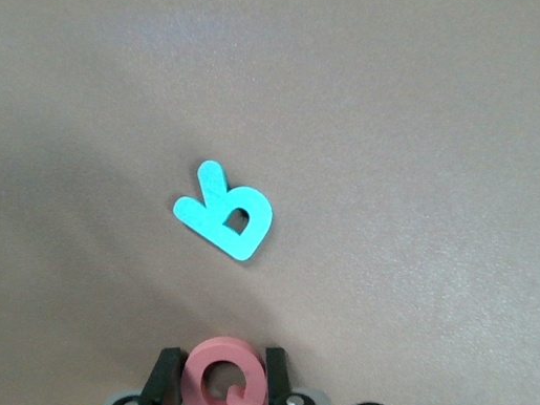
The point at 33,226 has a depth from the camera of 0.159m.
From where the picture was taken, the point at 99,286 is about 0.158m away.
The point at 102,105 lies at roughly 0.162m from the camera.
